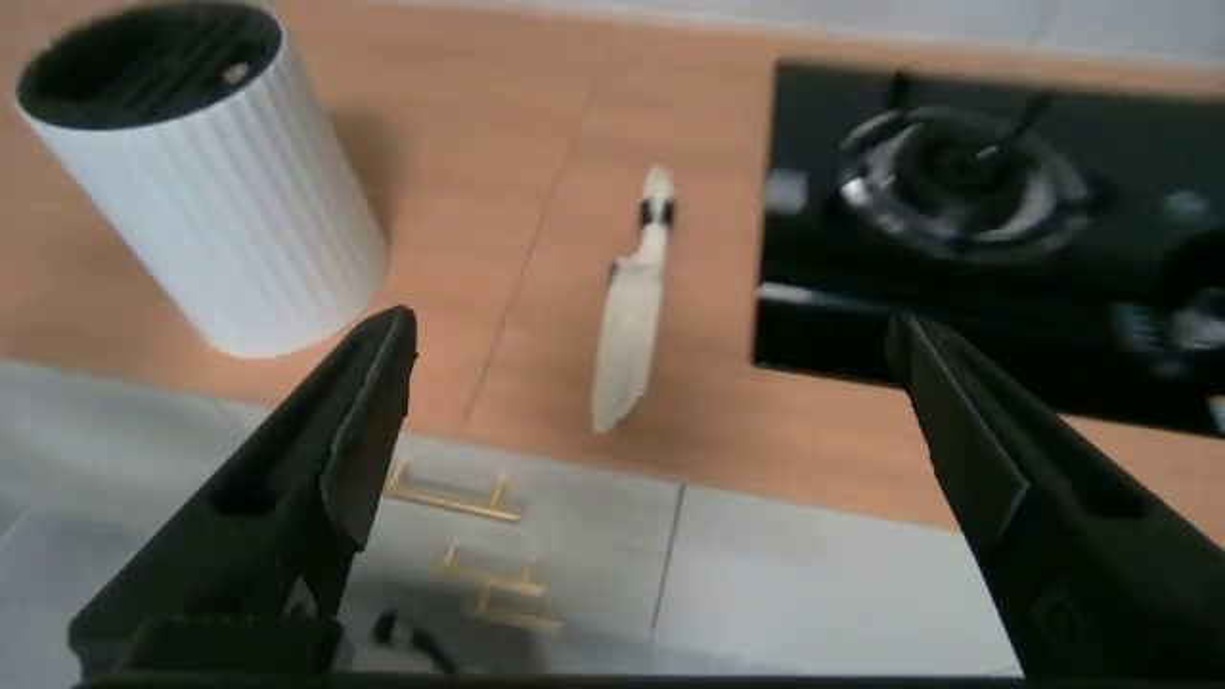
Q1. Would a 9.5cm slot accommodate the burner located at (967, 188) widthwise?
A1. Nope.

